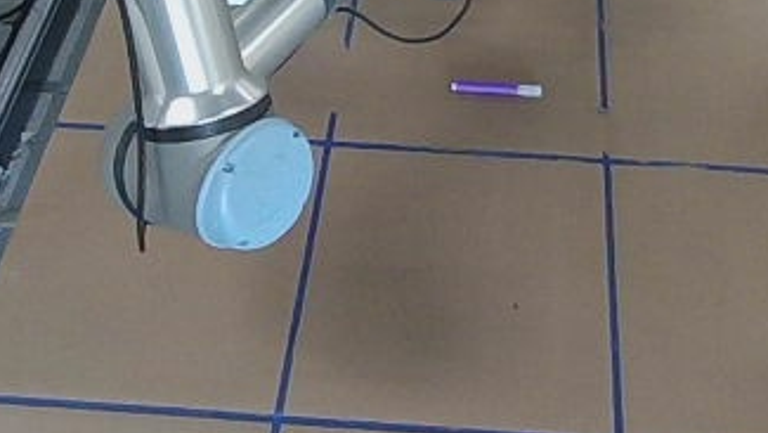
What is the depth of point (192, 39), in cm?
69.3
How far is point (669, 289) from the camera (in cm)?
112.7
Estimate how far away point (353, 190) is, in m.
1.216
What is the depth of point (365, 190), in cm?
121.6
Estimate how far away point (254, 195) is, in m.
0.728
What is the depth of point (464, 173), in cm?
122.9
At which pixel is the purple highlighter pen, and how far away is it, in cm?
(485, 88), 130.7 cm
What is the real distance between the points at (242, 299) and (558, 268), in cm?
41.1
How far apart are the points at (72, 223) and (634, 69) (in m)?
0.844
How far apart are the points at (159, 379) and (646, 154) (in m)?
0.719
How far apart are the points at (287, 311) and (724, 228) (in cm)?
59.2
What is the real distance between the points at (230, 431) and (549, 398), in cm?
37.7
